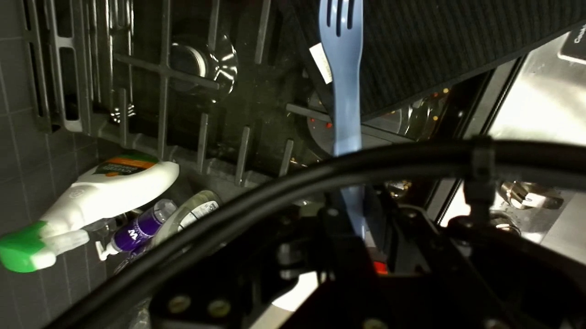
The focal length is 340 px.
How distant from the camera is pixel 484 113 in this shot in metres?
0.333

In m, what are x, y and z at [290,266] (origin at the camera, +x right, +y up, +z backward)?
(-0.001, -0.036, -0.120)

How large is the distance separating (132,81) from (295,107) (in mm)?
257

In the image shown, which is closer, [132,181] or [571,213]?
[571,213]

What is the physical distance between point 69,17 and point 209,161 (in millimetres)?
251

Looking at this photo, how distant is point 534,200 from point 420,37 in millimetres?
214

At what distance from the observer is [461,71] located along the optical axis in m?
0.314

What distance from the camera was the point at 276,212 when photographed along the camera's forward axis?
121 mm

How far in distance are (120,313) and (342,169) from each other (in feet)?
0.253

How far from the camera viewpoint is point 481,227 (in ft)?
0.386

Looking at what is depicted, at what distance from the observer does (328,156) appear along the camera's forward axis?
451 mm

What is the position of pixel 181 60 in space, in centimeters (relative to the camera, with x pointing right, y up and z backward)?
(-14.1, 13.3, -42.6)

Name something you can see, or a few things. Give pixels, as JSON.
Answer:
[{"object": "blue fork", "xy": [347, 87]}]

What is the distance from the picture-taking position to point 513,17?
284 millimetres

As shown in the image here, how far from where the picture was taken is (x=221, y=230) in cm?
10.4

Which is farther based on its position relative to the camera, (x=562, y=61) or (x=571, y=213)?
(x=571, y=213)

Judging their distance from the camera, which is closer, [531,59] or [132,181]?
[531,59]

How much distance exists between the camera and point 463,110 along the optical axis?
36.4 centimetres
